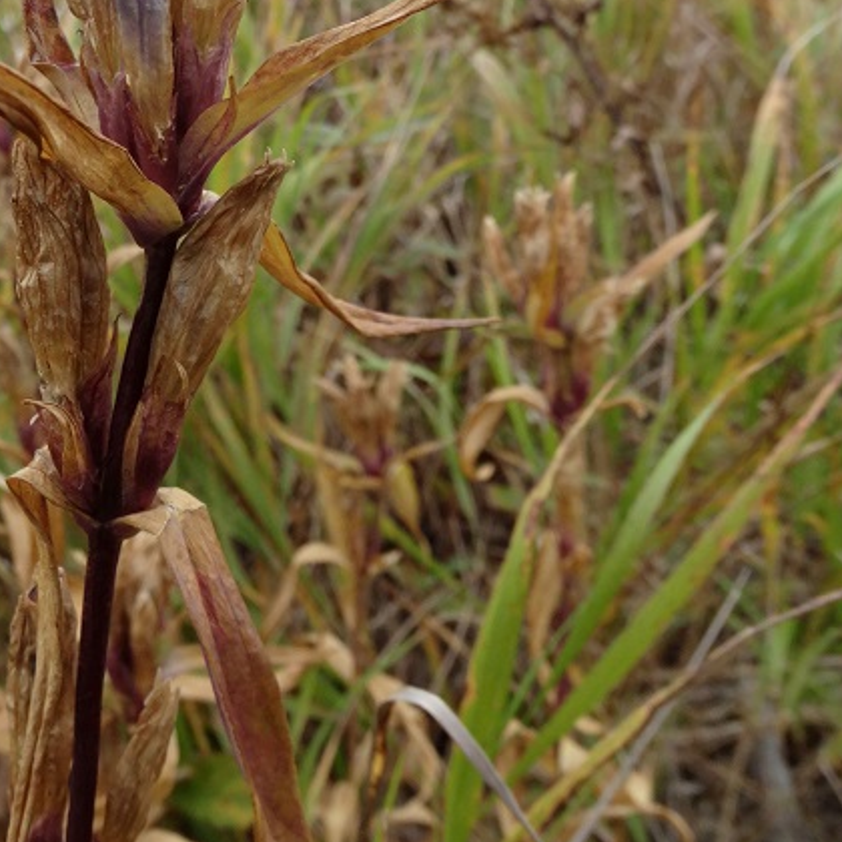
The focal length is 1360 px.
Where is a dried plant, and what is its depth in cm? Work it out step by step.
Position in the image: (564, 371)
Edges: (540, 656), (568, 179)
Apparent size = √((568 − 540)² + (656 − 179)²) = 478 px
Real size ≈ 10.9 cm
Distance = focal length × real size ÷ apparent size = 1360 × 10.9 ÷ 478 = 31.0 cm
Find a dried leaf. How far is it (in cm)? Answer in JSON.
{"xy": [37, 710], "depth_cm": 15.4}
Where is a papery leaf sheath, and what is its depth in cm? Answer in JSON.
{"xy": [247, 700], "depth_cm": 13.6}
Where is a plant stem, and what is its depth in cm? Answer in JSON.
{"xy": [97, 652], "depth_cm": 14.9}
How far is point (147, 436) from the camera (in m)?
0.145
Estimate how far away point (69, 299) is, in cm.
14.4
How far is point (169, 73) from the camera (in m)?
0.139
